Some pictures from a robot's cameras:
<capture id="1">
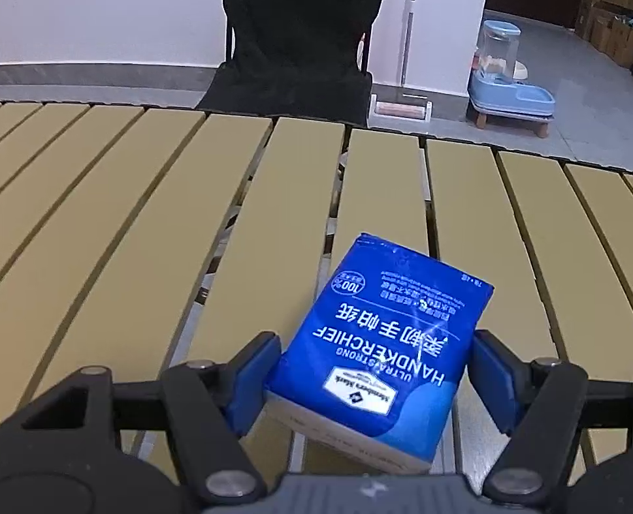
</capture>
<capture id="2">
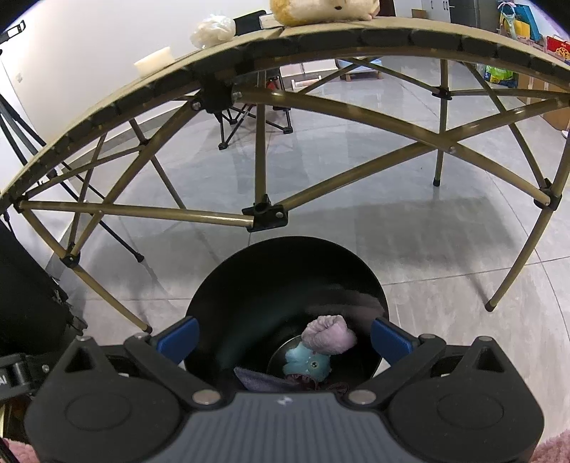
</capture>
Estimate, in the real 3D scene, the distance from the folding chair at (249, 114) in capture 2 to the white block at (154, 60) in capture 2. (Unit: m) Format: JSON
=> {"estimate_m": 0.812}
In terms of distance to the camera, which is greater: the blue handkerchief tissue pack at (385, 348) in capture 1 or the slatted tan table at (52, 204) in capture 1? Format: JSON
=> {"estimate": "slatted tan table"}
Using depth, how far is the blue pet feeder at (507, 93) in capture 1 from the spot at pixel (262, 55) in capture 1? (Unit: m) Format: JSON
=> {"estimate_m": 0.893}
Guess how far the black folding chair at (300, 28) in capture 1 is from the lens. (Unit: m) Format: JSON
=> {"estimate_m": 0.989}
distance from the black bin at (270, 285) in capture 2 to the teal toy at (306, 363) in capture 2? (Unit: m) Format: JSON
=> {"estimate_m": 0.175}
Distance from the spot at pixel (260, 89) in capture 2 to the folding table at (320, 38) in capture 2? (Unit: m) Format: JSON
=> {"estimate_m": 0.086}
